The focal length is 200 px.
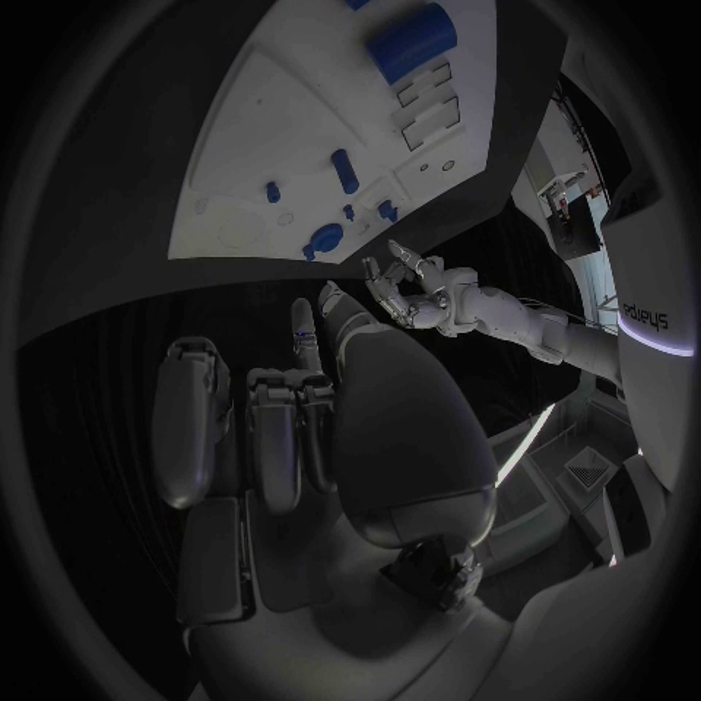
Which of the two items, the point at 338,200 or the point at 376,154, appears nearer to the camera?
the point at 376,154

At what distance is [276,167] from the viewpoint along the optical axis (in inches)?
5.59

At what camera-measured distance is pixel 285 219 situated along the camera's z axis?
0.769ft

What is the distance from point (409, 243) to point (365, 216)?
314 millimetres

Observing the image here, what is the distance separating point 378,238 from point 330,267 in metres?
0.137

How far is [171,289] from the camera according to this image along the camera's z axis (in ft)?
0.748

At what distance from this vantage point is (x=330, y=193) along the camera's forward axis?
0.218 meters

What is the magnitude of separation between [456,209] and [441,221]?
0.057 meters

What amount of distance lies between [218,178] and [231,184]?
0.015 metres

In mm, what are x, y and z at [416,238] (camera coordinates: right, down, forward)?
(225, -280, 558)

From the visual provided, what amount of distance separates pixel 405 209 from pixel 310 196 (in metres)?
0.219

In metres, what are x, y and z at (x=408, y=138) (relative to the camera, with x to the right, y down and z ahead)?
(0.065, -0.177, 0.153)

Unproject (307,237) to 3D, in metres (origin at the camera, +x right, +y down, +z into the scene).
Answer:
(-0.063, -0.148, 0.299)

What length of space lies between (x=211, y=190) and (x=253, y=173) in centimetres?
3.9

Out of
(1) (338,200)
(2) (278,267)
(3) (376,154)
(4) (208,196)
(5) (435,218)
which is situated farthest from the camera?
(5) (435,218)

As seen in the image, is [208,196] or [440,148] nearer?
[208,196]

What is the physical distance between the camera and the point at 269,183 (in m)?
0.155

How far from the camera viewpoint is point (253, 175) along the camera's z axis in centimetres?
13.8

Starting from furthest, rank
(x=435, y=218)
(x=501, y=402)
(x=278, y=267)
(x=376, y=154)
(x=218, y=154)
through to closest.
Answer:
1. (x=501, y=402)
2. (x=435, y=218)
3. (x=278, y=267)
4. (x=376, y=154)
5. (x=218, y=154)

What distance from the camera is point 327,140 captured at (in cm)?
13.9

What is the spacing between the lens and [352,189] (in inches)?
6.36

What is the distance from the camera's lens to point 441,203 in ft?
1.239

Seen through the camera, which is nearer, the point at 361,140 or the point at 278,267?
the point at 361,140
